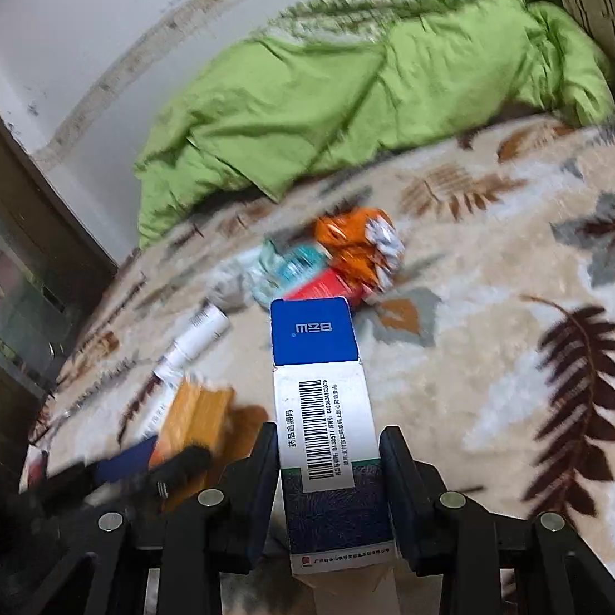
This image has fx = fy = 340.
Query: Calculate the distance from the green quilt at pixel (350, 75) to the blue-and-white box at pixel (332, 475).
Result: 60.5 cm
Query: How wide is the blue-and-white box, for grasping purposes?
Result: 3.3 cm
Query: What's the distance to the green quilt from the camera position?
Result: 44.8 cm
